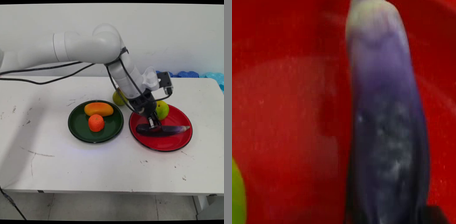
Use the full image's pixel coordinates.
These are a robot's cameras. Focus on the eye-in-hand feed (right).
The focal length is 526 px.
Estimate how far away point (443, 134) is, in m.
0.262
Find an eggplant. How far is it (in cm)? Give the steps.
Location: (386, 159)
Endpoints: (351, 145), (428, 140)
Span in the image = sqrt((428 - 351)^2 + (145 - 140)^2) = 77 px
True span ≈ 2.8 cm
Depth = focal length * true span / span in the image = 526 * 2.8 / 77 = 19.1 cm
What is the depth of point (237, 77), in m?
0.271
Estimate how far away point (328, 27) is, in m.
0.268
